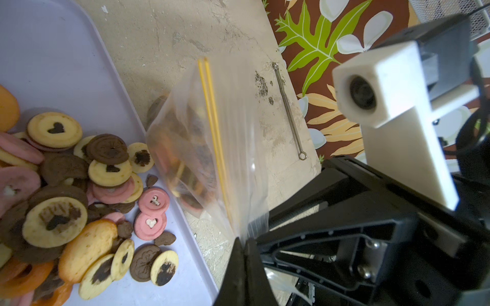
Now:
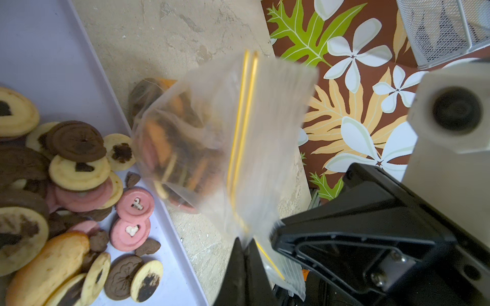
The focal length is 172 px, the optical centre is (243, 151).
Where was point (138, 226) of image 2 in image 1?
[156, 220]
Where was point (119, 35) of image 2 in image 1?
[139, 64]
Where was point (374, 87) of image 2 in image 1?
hidden
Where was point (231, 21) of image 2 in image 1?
[237, 37]
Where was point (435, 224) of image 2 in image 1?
moved
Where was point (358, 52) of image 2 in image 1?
[370, 47]
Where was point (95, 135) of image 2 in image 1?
[120, 144]
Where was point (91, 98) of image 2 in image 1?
[119, 115]
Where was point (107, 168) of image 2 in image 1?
[129, 169]
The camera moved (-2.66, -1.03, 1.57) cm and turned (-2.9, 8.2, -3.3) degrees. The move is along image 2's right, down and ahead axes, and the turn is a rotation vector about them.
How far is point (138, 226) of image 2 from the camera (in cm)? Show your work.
In image 1: (156, 220)
Lens distortion: small
Without the rotation = (156, 220) rotated by (2.9, -8.2, 3.3) degrees = (121, 210)
Parallax in x = 121 − 138 = -17 px
Pixels from centre = 121 − 243 = -122 px
Depth = (focal length × move right − pixels from centre × move ahead) ÷ parallax = (172 × (-2.66) − (-122) × 1.57) ÷ (-17) = (-457.52 − (-191.54)) ÷ (-17) = -265.98 ÷ (-17) = 15.6 cm
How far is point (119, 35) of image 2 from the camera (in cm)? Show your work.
In image 1: (139, 64)
Lens distortion: small, but non-square pixels can throw off triangulation
Depth by eye ≈ 17.4 cm
